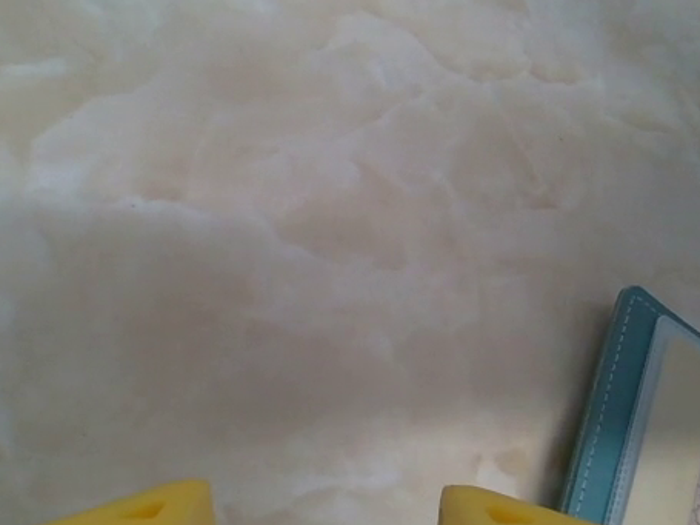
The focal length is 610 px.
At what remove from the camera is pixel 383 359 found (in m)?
0.149

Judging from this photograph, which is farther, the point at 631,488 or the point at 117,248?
the point at 631,488

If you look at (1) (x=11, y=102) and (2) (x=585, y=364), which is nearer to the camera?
(1) (x=11, y=102)

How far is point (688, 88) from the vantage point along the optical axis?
22.7 centimetres

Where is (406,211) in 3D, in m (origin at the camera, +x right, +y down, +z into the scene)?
(0.015, -0.013, 0.164)

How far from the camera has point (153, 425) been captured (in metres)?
0.124

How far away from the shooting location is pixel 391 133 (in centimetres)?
16.9

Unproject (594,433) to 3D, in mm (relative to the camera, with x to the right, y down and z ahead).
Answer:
(63, 44, 157)

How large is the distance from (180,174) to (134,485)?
2.76 inches

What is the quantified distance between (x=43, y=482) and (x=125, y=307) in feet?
0.126

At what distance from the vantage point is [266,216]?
0.148 metres

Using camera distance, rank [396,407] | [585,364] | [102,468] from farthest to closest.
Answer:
[585,364]
[396,407]
[102,468]

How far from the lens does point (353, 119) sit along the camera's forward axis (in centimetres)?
16.5

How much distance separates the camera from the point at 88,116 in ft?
0.450

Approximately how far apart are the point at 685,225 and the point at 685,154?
0.090 feet

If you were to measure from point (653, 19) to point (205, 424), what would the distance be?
0.214 m

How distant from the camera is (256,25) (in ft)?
0.530

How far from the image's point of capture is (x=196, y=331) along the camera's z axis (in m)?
0.133

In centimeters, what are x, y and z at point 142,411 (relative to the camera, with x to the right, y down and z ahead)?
(-4.4, 3.1, 12.4)

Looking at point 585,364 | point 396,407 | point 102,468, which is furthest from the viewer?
point 585,364

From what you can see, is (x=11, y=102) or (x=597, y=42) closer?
(x=11, y=102)

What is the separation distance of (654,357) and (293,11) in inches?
5.43

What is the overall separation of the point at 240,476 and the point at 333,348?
3.6 cm
